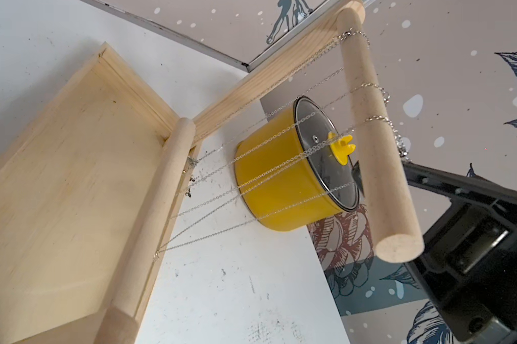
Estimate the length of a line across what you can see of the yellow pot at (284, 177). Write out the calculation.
Real span: about 15.2 cm
Edges: (278, 112), (314, 221)
Apparent span = sqrt((314 - 278)^2 + (221 - 112)^2) = 115 px
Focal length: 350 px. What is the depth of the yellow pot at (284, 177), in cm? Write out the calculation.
Distance from the camera = focal length * real span / apparent span = 350 * 15.2 / 115 = 46.3 cm
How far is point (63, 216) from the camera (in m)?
0.297
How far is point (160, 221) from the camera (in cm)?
17.1
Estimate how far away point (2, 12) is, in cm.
33.1
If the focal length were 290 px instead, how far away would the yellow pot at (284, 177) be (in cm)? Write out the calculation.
Distance from the camera = focal length * real span / apparent span = 290 * 15.2 / 115 = 38.3 cm
